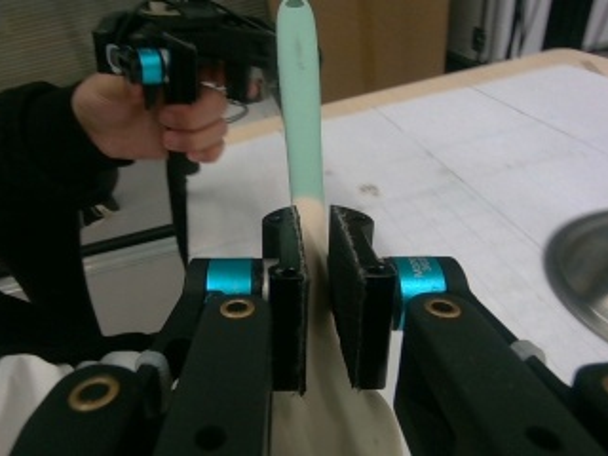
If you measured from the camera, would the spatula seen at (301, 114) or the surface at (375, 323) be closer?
The surface at (375, 323).
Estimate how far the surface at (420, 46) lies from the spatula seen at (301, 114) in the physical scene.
1.999m.
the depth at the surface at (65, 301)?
0.451m.
